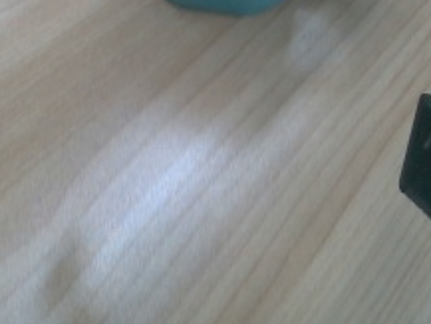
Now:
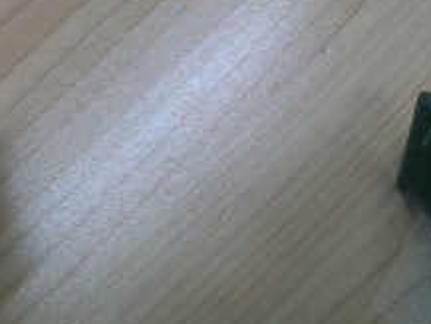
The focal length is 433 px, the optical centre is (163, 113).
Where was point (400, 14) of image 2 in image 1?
[381, 207]
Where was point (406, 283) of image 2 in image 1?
out of view
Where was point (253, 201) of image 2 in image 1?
out of view
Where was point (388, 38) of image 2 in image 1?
[373, 231]
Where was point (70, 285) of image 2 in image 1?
out of view
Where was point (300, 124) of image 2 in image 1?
[308, 319]
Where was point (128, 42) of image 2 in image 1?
[161, 252]
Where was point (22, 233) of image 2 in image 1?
out of view
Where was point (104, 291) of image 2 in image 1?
out of view
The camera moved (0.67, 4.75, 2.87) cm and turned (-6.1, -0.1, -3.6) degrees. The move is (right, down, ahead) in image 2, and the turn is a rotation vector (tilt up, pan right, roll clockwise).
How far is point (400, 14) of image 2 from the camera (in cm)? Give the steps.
In image 1: (381, 207)
Lens distortion: small
Corrected for the turn = (381, 207) rotated by (6.1, 0.1, 3.6) degrees = (373, 173)
Shift in y = 173 - 14 = 159 px
Pixels from centre = 173 - 113 = 60 px
Depth = (focal length * move down - pixels from centre * move ahead) / shift = (433 * 4.75 - 60 * 2.87) / 159 = (2056.75 - 172.2) / 159 = 1884.55 / 159 = 11.9 cm
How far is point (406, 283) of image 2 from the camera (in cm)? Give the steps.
In image 1: out of view, so can't triangulate
Depth ≈ 9.2 cm
